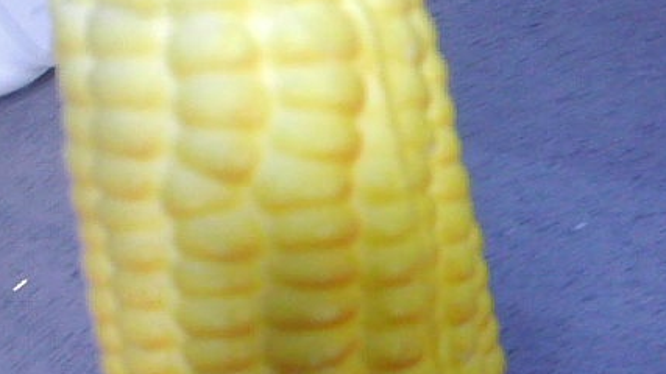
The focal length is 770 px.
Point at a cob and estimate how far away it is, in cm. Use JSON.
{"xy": [283, 237], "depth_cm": 7.5}
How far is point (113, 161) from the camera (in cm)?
7.7
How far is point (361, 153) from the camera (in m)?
0.076
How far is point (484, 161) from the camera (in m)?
0.446
